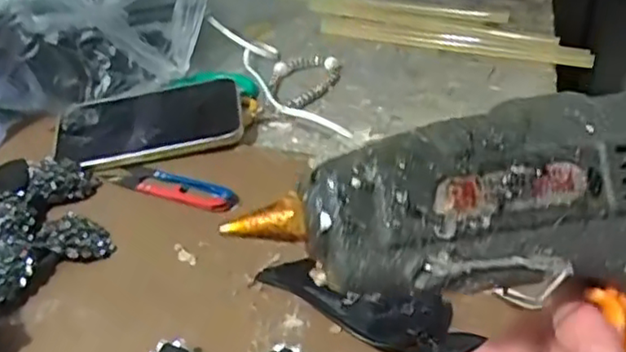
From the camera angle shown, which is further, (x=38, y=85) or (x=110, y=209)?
(x=38, y=85)

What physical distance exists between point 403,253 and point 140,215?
0.35m

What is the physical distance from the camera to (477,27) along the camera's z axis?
2.230ft

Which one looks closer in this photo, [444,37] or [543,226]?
[543,226]

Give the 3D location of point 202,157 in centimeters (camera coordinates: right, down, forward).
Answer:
(-8.9, -1.5, 52.8)

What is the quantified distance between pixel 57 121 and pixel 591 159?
50.3 centimetres

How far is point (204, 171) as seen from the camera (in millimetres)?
524

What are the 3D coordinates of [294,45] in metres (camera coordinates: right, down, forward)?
(-0.020, -0.141, 0.704)

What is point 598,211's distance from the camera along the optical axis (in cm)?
18.2

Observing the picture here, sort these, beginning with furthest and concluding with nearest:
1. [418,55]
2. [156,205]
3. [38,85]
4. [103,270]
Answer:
1. [418,55]
2. [38,85]
3. [156,205]
4. [103,270]

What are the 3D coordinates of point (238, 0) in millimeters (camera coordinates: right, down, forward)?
(-91, -214, 796)

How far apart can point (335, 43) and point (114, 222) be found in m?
0.30

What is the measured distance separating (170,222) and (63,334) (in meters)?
0.11

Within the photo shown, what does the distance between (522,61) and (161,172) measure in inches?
13.77

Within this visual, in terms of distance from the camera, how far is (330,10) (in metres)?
0.72

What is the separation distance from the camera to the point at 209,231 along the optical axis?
1.527ft

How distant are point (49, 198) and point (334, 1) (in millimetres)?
374

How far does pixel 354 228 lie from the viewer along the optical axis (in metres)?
0.17

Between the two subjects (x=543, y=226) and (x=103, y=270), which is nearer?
(x=543, y=226)

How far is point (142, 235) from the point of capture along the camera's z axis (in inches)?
18.66

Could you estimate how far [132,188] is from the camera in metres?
0.51

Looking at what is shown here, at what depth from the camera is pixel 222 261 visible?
1.463 ft

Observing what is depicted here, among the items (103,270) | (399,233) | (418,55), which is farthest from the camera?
(418,55)
